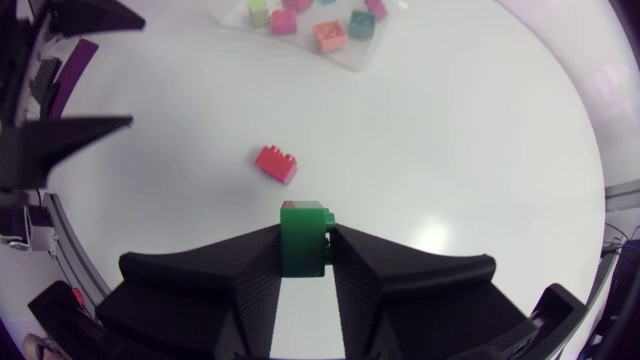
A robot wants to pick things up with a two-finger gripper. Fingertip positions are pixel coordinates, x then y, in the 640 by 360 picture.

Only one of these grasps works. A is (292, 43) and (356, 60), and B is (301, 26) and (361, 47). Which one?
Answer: B

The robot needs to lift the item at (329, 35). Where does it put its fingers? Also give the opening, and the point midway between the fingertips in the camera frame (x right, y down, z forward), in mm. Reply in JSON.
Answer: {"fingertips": [[309, 28], [352, 44]], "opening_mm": 59, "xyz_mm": [25, -165, 249]}

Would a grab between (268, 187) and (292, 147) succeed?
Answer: Yes

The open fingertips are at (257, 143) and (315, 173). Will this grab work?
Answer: Yes

